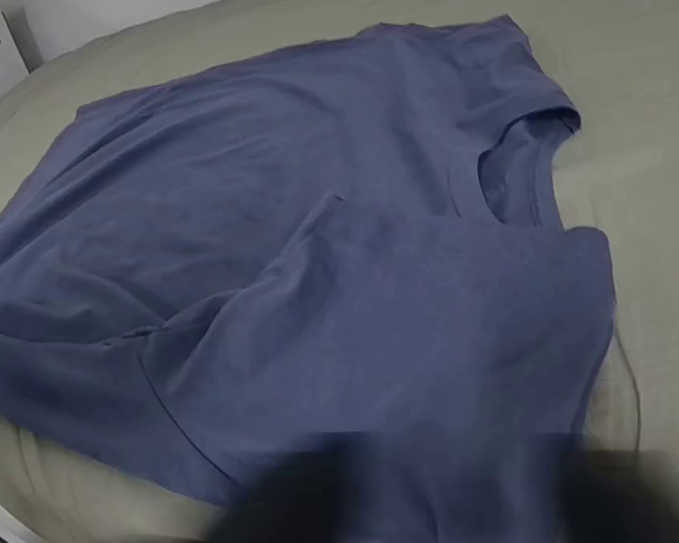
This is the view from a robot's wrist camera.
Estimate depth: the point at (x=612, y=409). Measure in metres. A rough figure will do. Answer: 0.16m
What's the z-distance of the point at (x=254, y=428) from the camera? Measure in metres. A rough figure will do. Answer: 0.20m
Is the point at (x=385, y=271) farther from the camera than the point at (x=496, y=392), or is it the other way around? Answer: The point at (x=385, y=271)
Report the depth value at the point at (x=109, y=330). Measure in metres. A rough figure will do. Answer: 0.27m
